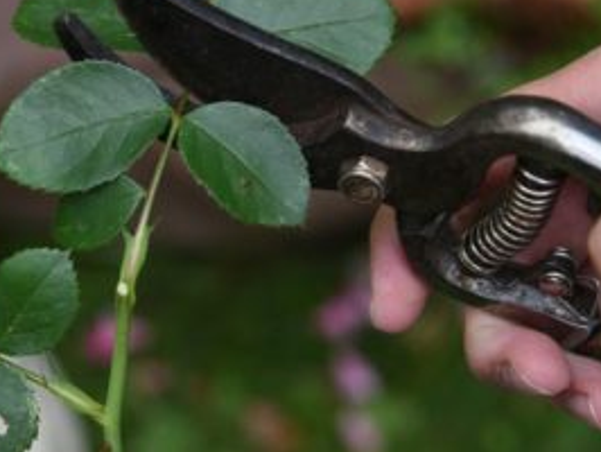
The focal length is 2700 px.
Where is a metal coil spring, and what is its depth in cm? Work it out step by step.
Pixel: (511, 220)
Edge pixels: (468, 270), (552, 170)
Apparent size = √((552 − 468)² + (270 − 170)²) = 131 px
Real size ≈ 2.5 cm
Depth = focal length × real size / apparent size = 2700 × 2.5 / 131 = 51.5 cm
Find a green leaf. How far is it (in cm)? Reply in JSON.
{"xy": [80, 127], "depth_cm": 50.3}
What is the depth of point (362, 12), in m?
0.522
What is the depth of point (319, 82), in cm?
51.7
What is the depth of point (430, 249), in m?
0.553
